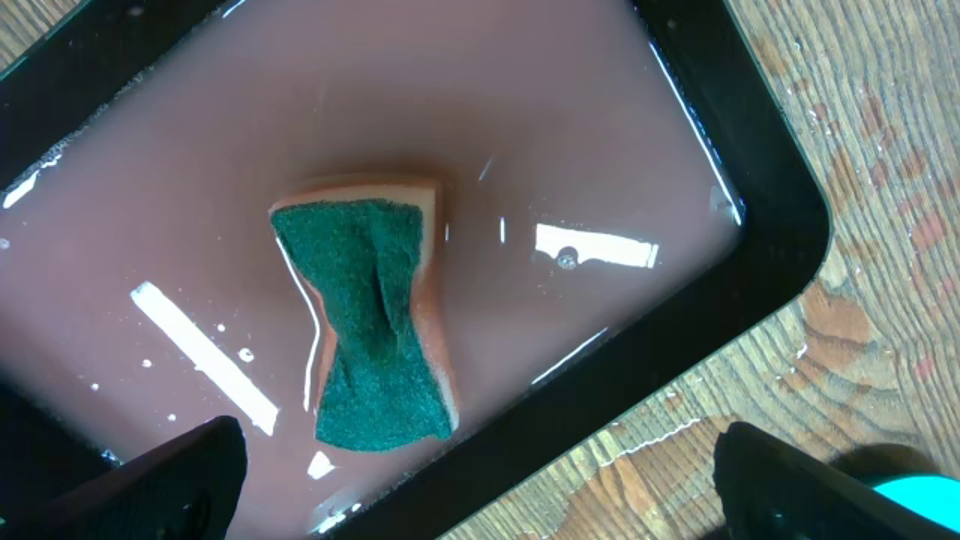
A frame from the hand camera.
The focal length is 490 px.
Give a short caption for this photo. Sponge in a tray of murky liquid
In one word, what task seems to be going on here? Cleaning
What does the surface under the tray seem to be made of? Wood, or a wood-look material
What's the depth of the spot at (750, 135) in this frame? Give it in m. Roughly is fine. ~0.16 m.
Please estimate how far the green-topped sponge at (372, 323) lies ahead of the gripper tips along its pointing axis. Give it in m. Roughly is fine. ~0.06 m.
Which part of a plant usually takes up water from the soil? The roots
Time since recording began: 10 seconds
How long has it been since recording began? It has been 10 seconds since recording began.
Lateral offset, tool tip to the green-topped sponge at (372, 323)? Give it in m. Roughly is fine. 0.03 m left.
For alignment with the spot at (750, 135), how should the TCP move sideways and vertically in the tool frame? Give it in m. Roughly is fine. 0.09 m right, 0.04 m up.
